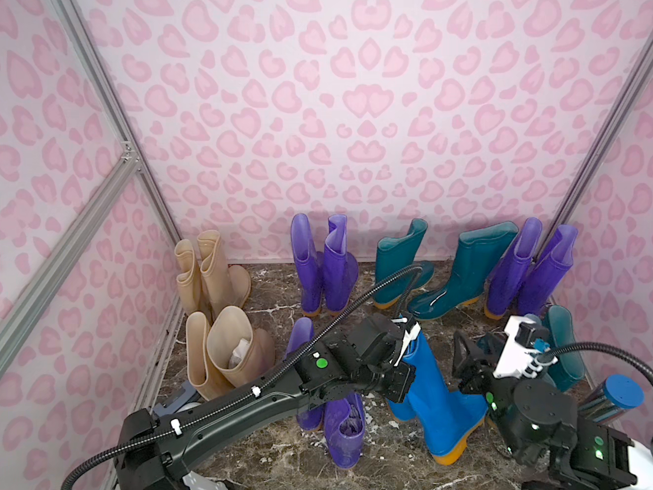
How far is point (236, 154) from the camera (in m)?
0.987
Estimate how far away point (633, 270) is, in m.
0.891
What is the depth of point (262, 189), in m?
1.070
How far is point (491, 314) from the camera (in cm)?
107.4
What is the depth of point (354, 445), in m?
0.701
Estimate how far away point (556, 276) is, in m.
0.876
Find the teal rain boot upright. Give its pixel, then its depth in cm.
(481, 249), 91.2 cm
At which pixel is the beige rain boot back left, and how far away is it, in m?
(184, 250), 0.901 m
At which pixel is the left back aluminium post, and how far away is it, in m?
(162, 235), 1.134 m
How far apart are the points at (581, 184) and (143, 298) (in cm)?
125.8
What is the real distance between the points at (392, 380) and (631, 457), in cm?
32.5
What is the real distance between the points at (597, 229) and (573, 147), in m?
0.228
